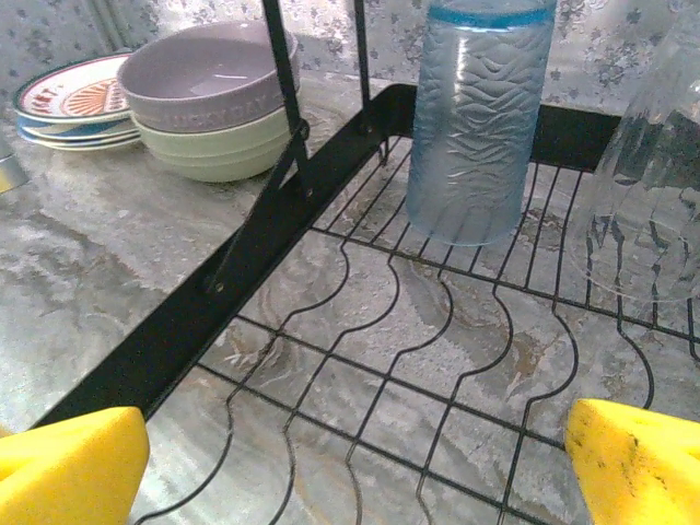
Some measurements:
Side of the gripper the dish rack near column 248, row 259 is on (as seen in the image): left
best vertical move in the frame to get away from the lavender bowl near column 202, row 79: down
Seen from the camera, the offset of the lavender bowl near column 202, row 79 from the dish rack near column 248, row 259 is 0.086 meters left, 0.181 meters up and 0.164 meters forward.
